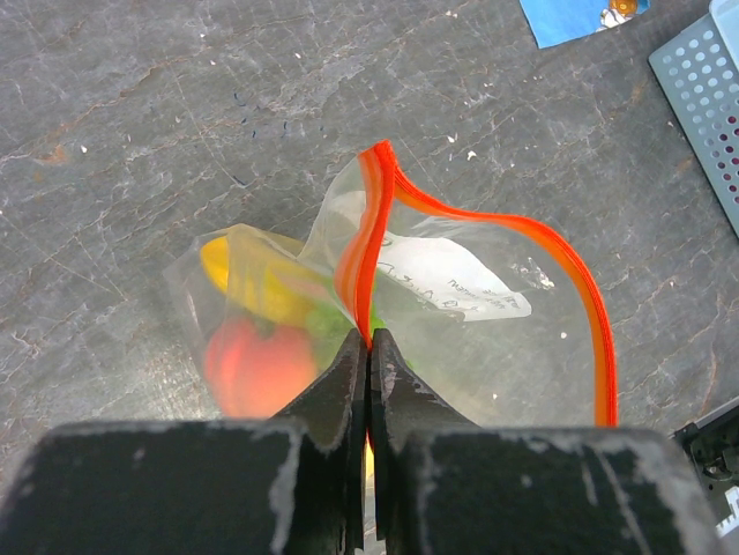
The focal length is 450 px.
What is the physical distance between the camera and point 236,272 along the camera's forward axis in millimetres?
362

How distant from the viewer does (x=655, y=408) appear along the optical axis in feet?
1.58

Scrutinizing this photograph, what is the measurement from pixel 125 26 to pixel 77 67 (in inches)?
1.98

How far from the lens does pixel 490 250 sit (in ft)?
1.43

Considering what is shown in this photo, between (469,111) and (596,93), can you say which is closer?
(469,111)

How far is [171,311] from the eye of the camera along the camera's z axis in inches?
13.81

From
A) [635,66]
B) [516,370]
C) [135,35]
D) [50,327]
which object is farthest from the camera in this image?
[635,66]

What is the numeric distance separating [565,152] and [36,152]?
474mm

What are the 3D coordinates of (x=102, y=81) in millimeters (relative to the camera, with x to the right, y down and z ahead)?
(-214, -152, 348)

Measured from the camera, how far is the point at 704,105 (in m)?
0.49

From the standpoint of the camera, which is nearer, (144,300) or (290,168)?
(144,300)

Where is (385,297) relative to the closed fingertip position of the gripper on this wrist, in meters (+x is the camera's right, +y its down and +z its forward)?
(0.010, -0.001, 0.251)

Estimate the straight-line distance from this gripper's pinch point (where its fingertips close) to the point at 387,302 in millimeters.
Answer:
252

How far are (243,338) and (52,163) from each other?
0.19 metres

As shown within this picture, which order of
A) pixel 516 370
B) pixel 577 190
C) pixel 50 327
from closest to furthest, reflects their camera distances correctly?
1. pixel 50 327
2. pixel 516 370
3. pixel 577 190

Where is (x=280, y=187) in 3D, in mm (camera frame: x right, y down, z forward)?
(-82, -75, 382)

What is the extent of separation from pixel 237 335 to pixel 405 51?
0.30 m

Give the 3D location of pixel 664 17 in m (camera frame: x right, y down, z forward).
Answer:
(0.340, -0.306, 0.527)

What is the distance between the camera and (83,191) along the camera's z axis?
339 millimetres

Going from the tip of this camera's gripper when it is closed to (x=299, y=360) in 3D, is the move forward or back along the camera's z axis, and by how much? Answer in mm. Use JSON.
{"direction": "forward", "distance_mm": 217}

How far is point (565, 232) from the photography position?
463 millimetres

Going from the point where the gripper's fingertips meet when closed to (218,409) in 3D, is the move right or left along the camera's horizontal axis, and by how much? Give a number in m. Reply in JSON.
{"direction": "left", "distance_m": 0.123}

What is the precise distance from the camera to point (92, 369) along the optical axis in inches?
13.10

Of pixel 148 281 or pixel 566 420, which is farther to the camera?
pixel 566 420

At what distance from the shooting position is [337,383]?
96 millimetres

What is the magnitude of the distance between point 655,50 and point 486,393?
0.44m

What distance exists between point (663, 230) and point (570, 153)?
144 millimetres
